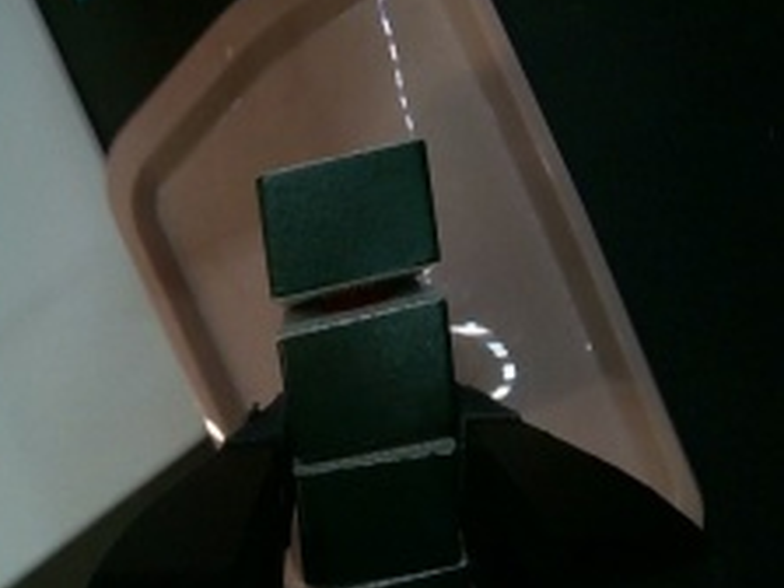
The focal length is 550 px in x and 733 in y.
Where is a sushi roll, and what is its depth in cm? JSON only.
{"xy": [351, 225], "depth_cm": 10.4}
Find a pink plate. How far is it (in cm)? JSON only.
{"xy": [558, 288], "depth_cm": 22.5}
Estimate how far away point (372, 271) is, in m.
0.105
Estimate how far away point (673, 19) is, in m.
0.215
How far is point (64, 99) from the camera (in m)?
0.247
